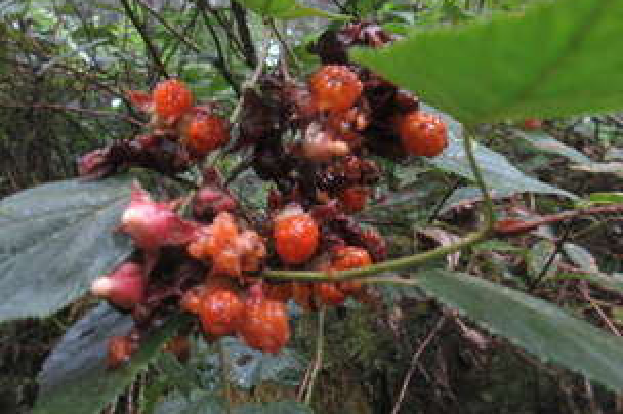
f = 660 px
Input: Please compare the serrated leaf seen at (x=562, y=33) and the raspberry-like fruit seen at (x=230, y=246) and say which is nearer to the camera.
Output: the serrated leaf
Input: how far away is the glossy berry seen at (x=296, y=238) from the stem seen at (x=384, y=263)
Output: approximately 1.0 inches
Input: How wide is the berry cluster seen at (x=298, y=205), for grasping purposes?
Output: approximately 2.8 inches
